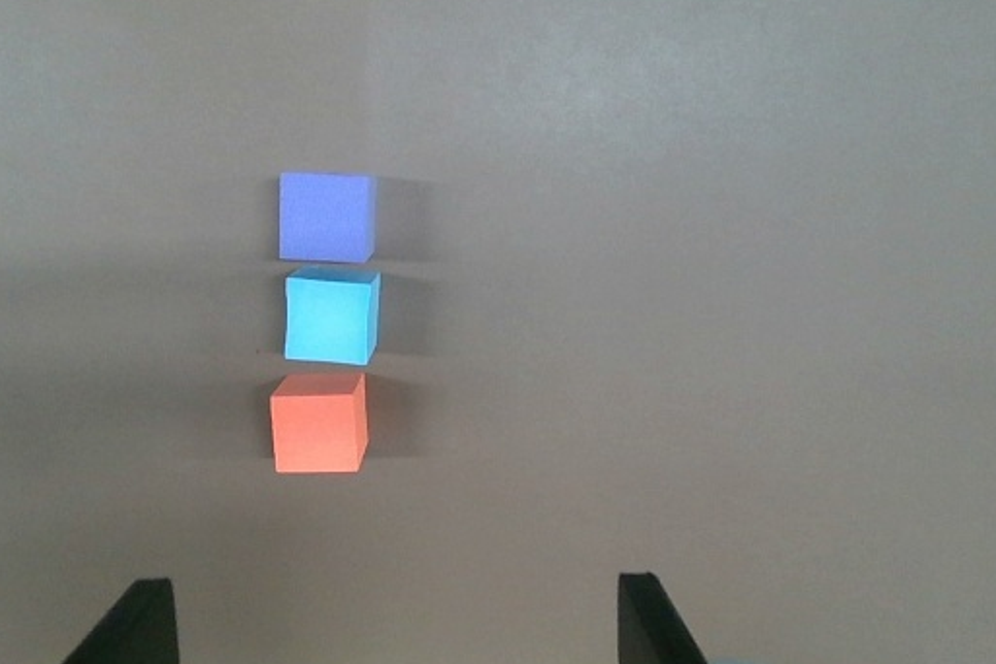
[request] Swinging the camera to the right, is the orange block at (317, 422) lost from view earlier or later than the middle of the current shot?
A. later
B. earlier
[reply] B
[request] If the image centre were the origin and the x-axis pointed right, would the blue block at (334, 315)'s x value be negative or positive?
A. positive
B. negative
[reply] B
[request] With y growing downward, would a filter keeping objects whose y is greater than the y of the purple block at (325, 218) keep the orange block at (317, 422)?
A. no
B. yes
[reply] B
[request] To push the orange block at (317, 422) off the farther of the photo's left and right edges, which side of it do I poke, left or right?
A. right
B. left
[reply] B
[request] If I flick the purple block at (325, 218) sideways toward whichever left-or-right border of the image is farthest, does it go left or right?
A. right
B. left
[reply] A
